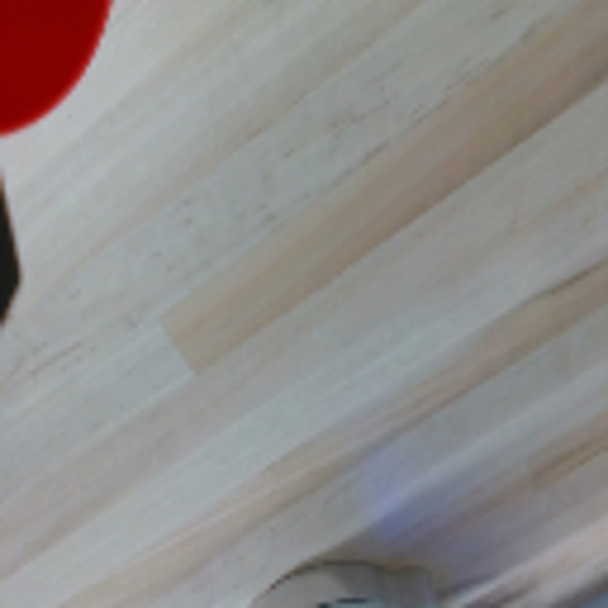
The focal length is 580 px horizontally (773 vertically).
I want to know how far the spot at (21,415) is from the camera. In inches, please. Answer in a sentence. Seen from the camera, the spot at (21,415) lies at a depth of 11.4 inches.
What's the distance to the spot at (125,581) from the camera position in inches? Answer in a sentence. From where the picture was taken, the spot at (125,581) is about 14.6 inches away.
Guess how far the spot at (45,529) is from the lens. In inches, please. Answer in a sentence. The estimated depth of the spot at (45,529) from the camera is 13.1 inches.
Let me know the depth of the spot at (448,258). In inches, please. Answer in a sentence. The z-distance from the camera to the spot at (448,258) is 11.2 inches.
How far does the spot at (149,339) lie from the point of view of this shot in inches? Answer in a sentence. The depth of the spot at (149,339) is 10.9 inches.
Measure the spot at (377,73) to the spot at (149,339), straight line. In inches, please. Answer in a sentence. The straight-line distance between the spot at (377,73) and the spot at (149,339) is 5.4 inches.
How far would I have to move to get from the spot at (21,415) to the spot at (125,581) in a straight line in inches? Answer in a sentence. The segment joining the spot at (21,415) and the spot at (125,581) has a length of 4.9 inches.
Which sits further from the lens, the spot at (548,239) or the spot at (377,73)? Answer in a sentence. Between the spot at (377,73) and the spot at (548,239), the more distant from the lens is the spot at (548,239).
